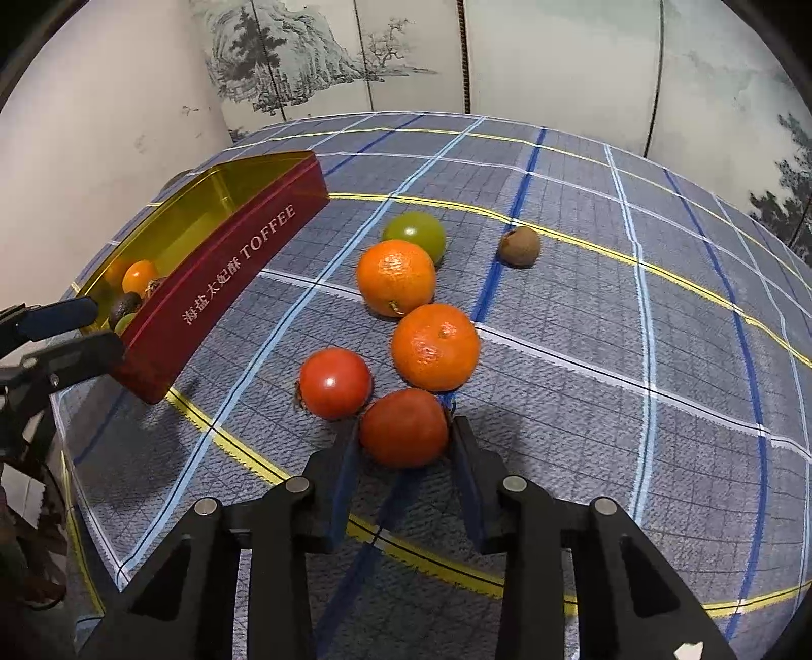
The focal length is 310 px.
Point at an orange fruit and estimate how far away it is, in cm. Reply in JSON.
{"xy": [435, 344], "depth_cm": 12.3}
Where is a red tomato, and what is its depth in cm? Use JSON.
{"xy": [334, 379], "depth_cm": 12.1}
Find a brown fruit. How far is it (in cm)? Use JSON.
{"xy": [520, 246], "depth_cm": 17.0}
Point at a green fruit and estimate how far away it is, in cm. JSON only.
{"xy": [418, 228], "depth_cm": 16.4}
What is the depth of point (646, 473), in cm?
10.2
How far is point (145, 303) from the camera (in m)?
0.133
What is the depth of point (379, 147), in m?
0.340
